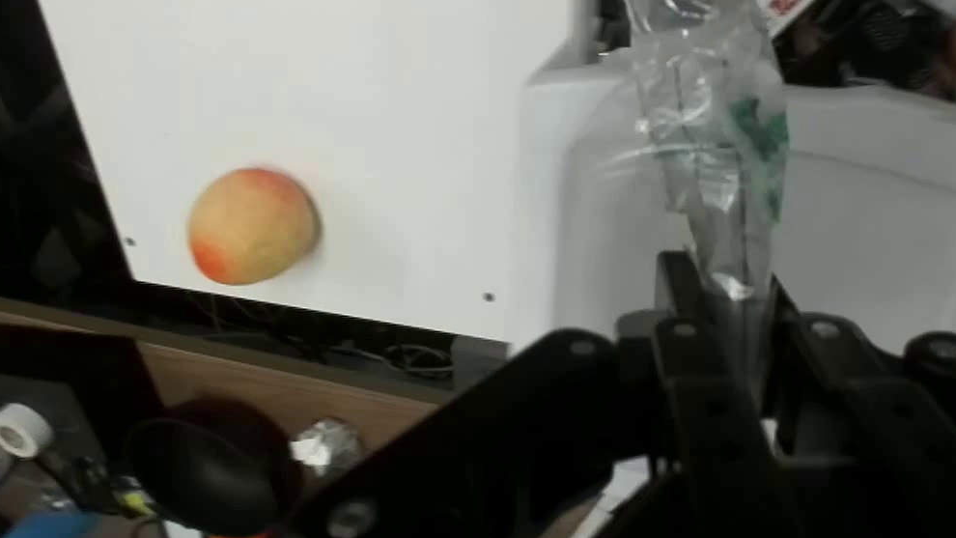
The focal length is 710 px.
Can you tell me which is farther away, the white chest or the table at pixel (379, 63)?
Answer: table
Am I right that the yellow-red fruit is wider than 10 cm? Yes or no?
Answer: No.
